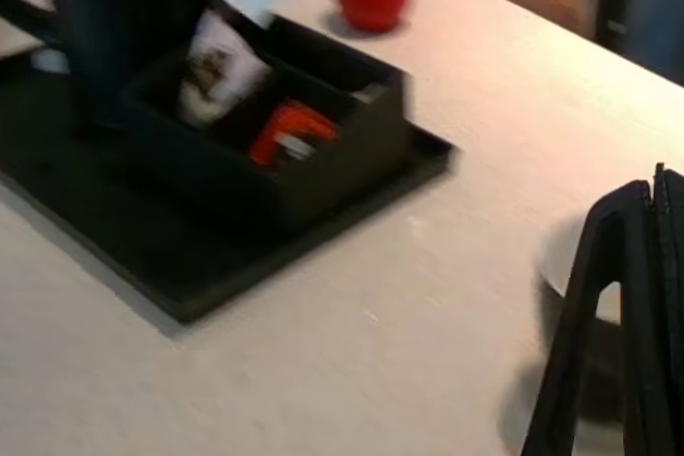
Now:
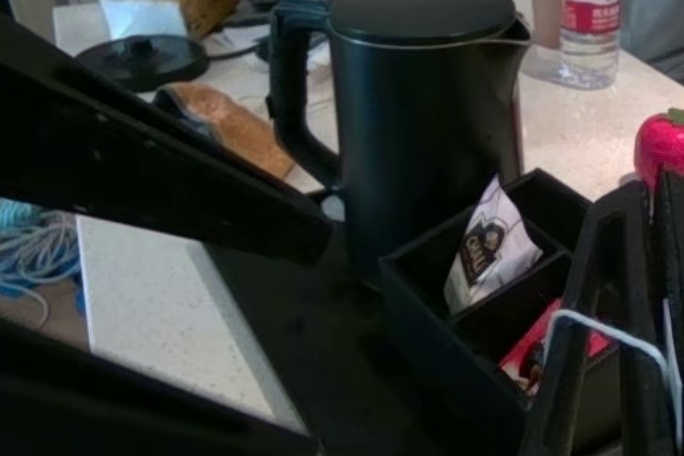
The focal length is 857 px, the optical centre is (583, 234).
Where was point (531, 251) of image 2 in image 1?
[259, 68]
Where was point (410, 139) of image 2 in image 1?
out of view
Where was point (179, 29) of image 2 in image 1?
out of view
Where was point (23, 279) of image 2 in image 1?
out of view
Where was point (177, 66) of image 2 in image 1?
out of view
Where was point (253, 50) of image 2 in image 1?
out of view
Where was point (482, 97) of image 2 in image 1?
out of view
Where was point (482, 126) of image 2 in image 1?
out of view
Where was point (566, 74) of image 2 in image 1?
out of view
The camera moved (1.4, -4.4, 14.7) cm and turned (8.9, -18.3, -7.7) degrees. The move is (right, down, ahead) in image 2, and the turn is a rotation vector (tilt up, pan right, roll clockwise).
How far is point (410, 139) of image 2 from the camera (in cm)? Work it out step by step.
Match in image 1: out of view, so can't triangulate
Estimated depth ≈ 53.3 cm
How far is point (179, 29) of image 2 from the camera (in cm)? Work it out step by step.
Match in image 1: out of view, so can't triangulate
Estimated depth ≈ 97.6 cm
